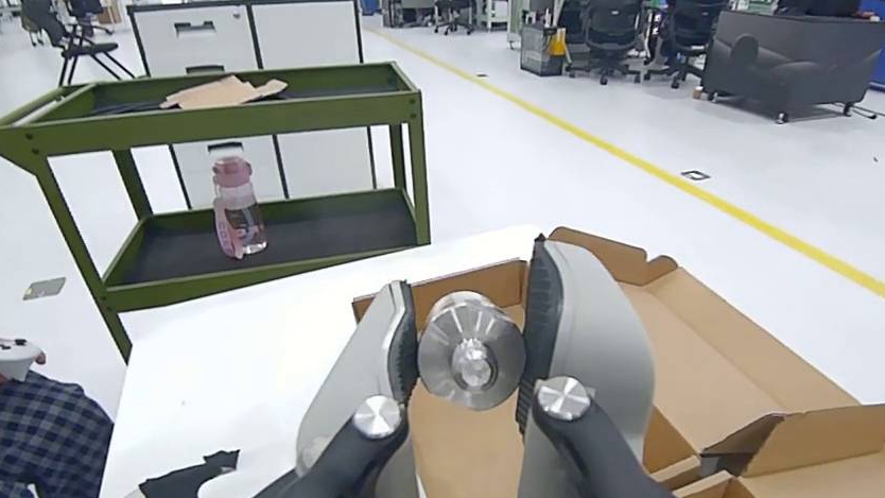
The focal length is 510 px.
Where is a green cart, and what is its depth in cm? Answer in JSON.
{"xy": [169, 259], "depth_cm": 113.4}
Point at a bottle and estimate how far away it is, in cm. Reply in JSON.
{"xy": [239, 224], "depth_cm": 113.9}
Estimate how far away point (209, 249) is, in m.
1.16
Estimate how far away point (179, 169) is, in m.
1.98
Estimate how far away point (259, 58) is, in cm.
171.8
